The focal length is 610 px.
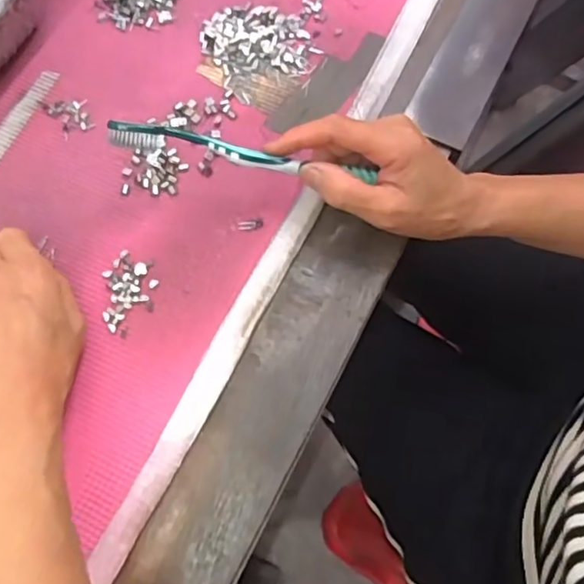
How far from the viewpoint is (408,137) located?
36.0 cm

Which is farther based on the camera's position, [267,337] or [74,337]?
[267,337]

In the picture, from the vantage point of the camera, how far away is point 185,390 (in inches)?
15.07

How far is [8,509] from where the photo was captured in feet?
0.89

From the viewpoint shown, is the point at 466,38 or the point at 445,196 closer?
the point at 445,196

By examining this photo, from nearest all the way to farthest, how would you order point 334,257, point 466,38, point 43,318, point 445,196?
point 43,318 < point 445,196 < point 334,257 < point 466,38

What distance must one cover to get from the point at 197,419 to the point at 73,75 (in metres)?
0.27

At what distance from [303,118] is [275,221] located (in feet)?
0.28

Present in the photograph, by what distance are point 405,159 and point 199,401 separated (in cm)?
19.3

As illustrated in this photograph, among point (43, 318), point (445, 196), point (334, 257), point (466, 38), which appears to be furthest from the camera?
point (466, 38)

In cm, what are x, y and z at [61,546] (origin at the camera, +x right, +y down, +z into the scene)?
(-10.2, 11.1, 27.2)

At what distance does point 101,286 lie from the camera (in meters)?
0.39

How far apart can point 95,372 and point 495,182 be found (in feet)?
0.92

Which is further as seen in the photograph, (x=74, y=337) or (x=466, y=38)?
(x=466, y=38)

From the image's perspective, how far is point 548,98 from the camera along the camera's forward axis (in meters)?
1.19

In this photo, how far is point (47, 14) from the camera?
0.45 meters

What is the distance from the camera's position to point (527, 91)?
3.839 feet

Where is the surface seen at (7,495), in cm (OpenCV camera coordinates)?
(-13.0, 9.1, 27.6)

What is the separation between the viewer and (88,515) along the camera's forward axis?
355 millimetres

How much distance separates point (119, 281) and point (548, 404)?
355 mm

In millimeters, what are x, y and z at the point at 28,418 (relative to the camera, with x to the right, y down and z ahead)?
(-132, 62, 299)

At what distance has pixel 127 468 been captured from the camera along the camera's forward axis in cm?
36.7

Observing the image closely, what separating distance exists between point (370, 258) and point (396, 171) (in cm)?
7.4
